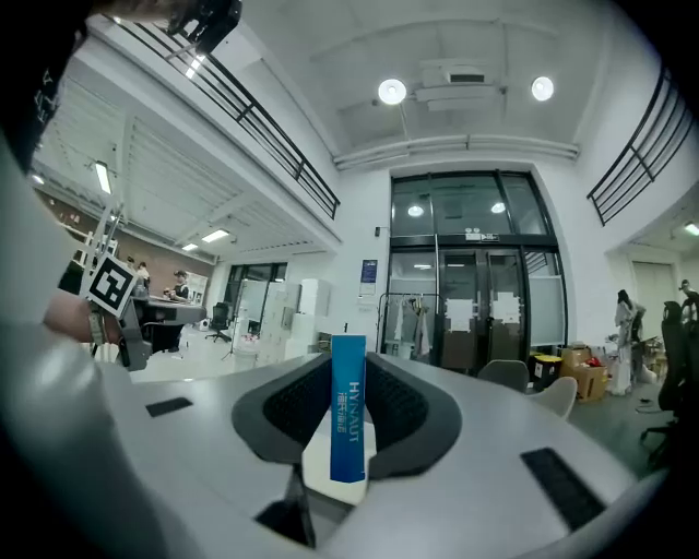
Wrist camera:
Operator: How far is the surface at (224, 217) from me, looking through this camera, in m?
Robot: That's 2.83 meters.
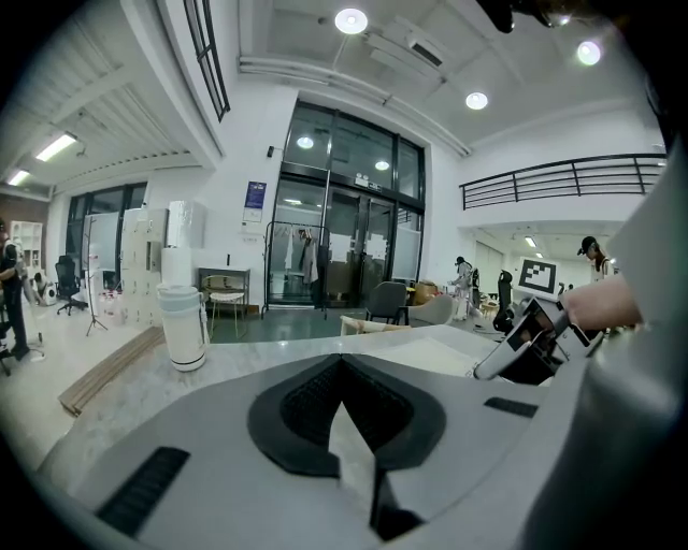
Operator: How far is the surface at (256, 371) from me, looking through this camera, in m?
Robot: That's 0.32 meters.
